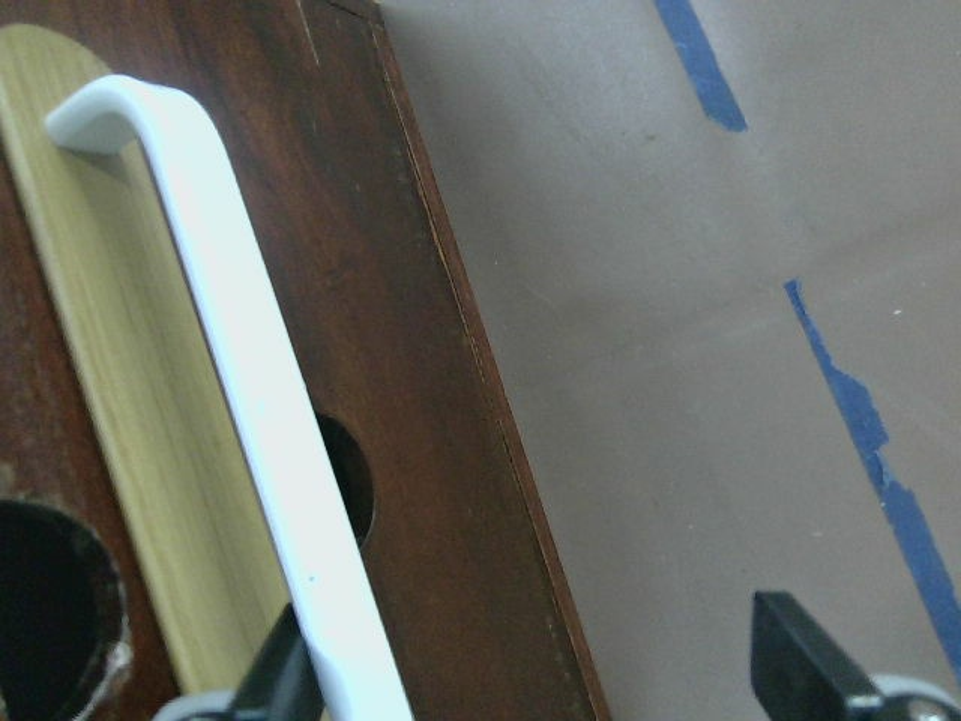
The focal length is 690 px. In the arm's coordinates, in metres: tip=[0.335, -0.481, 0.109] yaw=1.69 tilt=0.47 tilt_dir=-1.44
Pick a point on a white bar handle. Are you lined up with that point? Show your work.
White bar handle: pixel (117, 108)
Going straight down, the gripper lands at: (652, 490)
Gap right in the image ≈ -0.069 m
Gap up in the image ≈ 0.112 m
Image right, in the arm's axes = (cos(yaw), sin(yaw)) = (cos(1.69), sin(1.69)) = (-0.119, 0.993)
Image up, in the arm's axes = (-sin(yaw), cos(yaw)) = (-0.993, -0.119)
Move = gap right × image right + gap up × image up = -0.069 × (-0.119, 0.993) + 0.112 × (-0.993, -0.119) = (-0.103, -0.082) m
Goal = tip + move = (0.335, -0.481) + (-0.103, -0.082) = (0.232, -0.563) m
Distance to move = √((-0.103)² + (-0.082)²) = 0.132 m
Lined up (within 0.02 m)? 0.132 ≥ 0.02, so no
